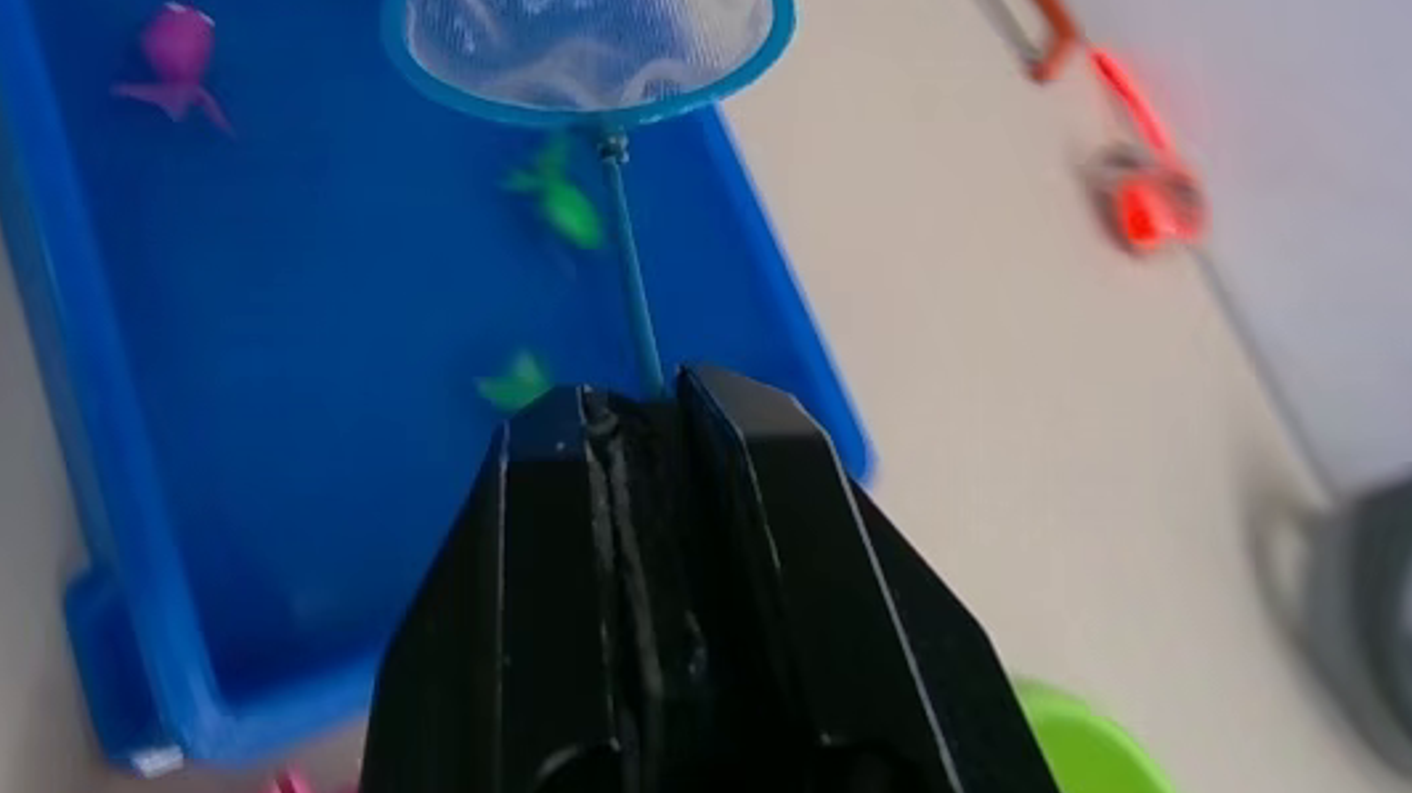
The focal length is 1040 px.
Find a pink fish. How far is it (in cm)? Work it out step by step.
Position in the image: (179, 41)
Edge pixels: (170, 115), (209, 19)
Apparent size = sqrt((209 - 170)^2 + (115 - 19)^2) = 104 px
Actual size: about 2.8 cm
Depth = focal length * actual size / apparent size = 1040 * 2.8 / 104 = 28.0 cm
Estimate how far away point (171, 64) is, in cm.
26.5
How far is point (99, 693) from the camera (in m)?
0.220
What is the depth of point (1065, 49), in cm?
58.8
